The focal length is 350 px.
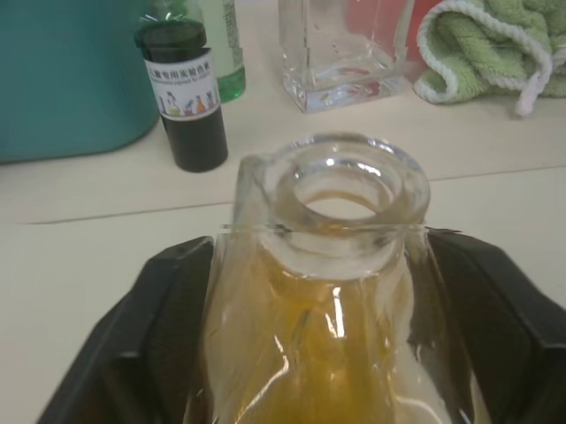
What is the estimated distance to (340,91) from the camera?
0.285 meters

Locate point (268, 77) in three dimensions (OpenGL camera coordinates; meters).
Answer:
(-0.013, 0.128, -0.333)

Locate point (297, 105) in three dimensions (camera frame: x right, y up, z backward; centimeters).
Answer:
(1.3, 8.8, -29.2)

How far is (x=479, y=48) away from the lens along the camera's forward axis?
0.867 ft

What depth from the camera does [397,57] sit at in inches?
11.84

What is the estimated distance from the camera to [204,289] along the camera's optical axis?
0.077 metres

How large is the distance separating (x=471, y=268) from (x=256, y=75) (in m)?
0.311

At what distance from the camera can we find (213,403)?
72 millimetres

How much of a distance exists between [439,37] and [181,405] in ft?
1.016

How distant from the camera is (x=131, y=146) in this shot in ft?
0.830

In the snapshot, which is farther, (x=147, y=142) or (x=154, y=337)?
(x=147, y=142)

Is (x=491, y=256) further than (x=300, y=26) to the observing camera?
No

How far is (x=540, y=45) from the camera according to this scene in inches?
9.69

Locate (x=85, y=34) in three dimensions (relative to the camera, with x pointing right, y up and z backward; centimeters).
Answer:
(-10.8, 9.7, -19.1)

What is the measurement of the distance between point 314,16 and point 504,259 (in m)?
0.238

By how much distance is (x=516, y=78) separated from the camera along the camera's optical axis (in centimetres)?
26.1

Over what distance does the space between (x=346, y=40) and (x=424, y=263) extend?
0.796ft

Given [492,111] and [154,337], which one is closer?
[154,337]

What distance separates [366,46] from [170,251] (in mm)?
271

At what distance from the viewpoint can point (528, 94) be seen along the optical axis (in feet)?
0.827

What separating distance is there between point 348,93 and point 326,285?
0.787ft
